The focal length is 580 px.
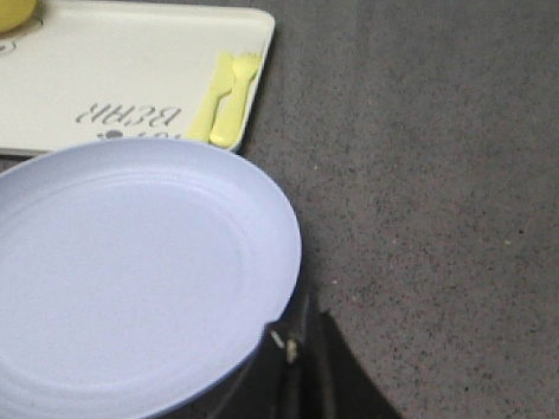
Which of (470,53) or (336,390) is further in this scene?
(470,53)

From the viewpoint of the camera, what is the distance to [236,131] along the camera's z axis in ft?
1.528

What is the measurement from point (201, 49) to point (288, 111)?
13.9cm

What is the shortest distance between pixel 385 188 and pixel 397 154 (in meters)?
0.042

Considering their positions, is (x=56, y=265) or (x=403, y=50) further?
(x=403, y=50)

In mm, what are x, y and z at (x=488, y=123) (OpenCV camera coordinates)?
(172, -71, 479)

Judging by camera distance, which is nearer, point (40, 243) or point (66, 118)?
point (40, 243)

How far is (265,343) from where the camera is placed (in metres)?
0.101

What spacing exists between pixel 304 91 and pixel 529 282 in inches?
10.16

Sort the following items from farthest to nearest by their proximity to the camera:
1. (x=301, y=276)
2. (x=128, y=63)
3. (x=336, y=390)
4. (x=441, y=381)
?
(x=128, y=63)
(x=301, y=276)
(x=441, y=381)
(x=336, y=390)

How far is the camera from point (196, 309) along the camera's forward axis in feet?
1.131

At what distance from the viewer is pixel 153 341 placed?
330 millimetres

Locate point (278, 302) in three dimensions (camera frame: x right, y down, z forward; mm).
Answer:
(0, 51, 323)

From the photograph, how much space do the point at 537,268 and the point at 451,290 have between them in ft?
0.193

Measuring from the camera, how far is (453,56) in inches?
22.12

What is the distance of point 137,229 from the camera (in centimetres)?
39.3

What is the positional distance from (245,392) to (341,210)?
12.87 inches

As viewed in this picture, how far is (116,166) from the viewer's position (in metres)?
0.425

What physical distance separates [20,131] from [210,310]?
0.829 ft

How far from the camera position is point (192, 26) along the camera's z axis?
61.3 centimetres

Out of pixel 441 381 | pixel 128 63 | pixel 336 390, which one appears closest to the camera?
pixel 336 390

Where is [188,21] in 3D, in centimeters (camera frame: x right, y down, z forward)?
(-9.6, -19.9, 62.2)

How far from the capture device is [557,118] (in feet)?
1.579
